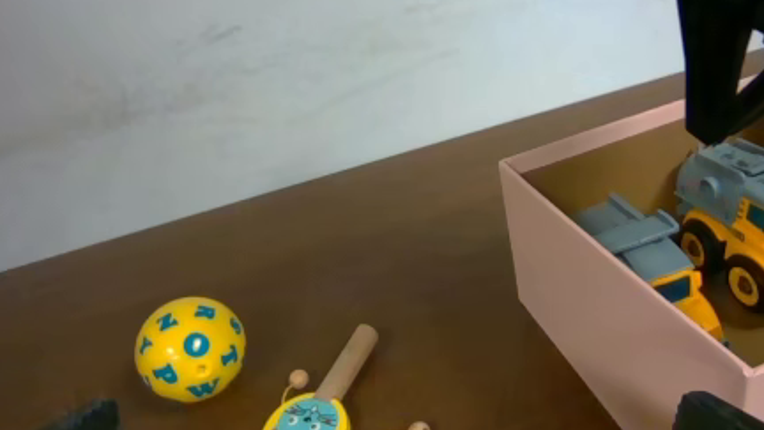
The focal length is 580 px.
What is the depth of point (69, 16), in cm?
51.0
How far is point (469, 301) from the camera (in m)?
0.391
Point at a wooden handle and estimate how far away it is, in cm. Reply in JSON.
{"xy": [354, 354], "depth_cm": 35.0}
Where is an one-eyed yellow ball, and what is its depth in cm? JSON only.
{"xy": [193, 335], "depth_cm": 33.1}
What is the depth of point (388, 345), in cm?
37.2
